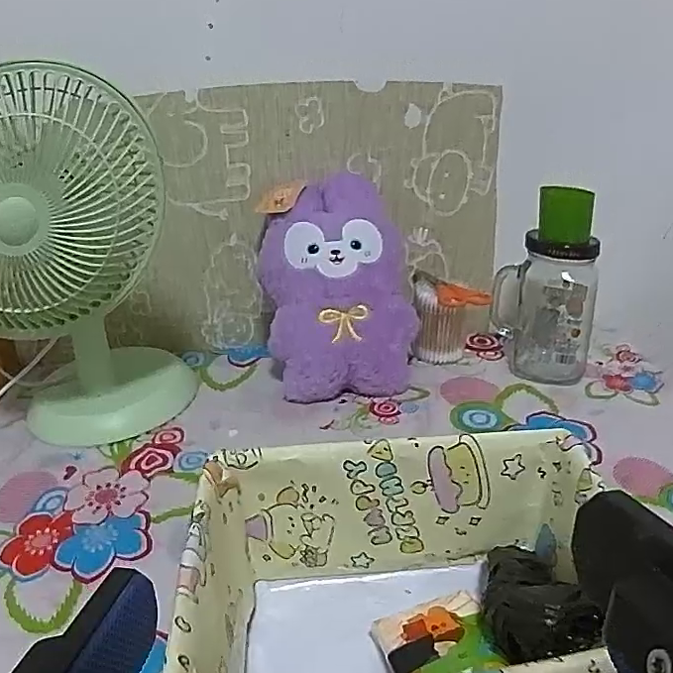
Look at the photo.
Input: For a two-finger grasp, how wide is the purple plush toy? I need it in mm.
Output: 125 millimetres or so.
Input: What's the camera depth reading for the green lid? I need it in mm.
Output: Somewhere near 510 millimetres.
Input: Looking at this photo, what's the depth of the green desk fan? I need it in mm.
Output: Its depth is about 347 millimetres.
